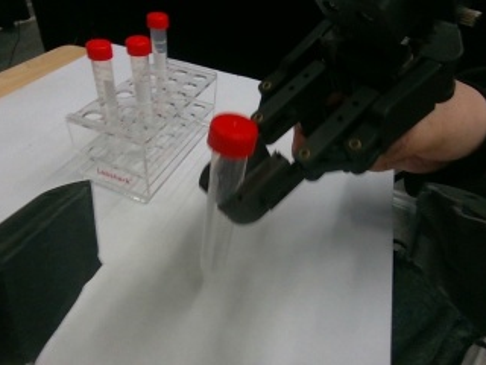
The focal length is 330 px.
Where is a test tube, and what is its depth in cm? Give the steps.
Location: (99, 46)
Edge pixels: (97, 38), (113, 121)
Size in pixels = √((113 - 97)² + (121 - 38)²) = 85 px
True size ≈ 7.0 cm
Depth = focal length · true size / size in pixels = 330 · 7.0 / 85 = 27.2 cm
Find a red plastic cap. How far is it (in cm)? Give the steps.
Location: (234, 128)
Edge pixels: (208, 135), (257, 135)
Size in pixels = 257 - 208 = 49 px
True size ≈ 2.1 cm
Depth = focal length · true size / size in pixels = 330 · 2.1 / 49 = 14.1 cm
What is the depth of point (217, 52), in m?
1.055
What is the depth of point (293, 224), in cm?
31.3
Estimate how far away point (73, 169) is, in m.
0.345
